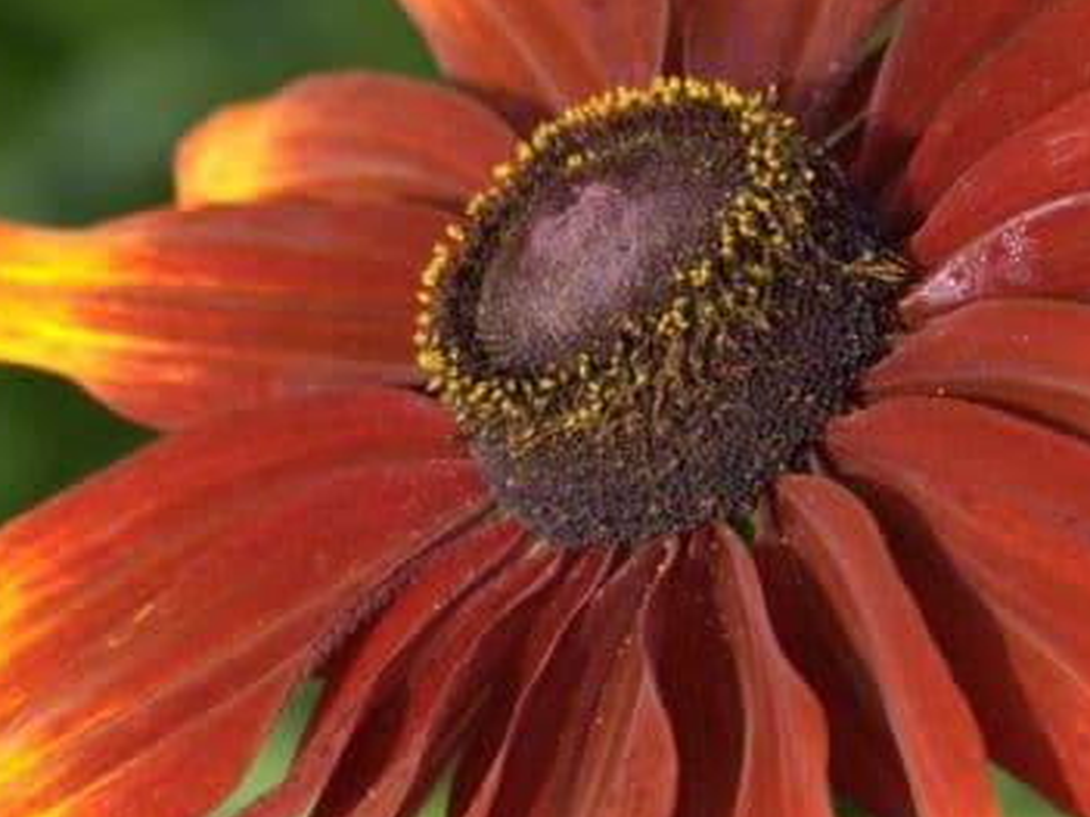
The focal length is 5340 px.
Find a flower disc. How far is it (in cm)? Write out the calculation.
Position in the image: (656, 309)
Opposite edges: (482, 464), (824, 153)
Apparent span = sqrt((824 - 482)^2 + (464 - 153)^2) = 462 px
Real span: about 1.9 cm
Depth = focal length * real span / apparent span = 5340 * 1.9 / 462 = 22.0 cm
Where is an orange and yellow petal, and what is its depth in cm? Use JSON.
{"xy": [945, 809], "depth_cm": 19.8}
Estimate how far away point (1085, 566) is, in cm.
20.5
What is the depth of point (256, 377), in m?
0.242
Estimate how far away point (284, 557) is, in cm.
23.1
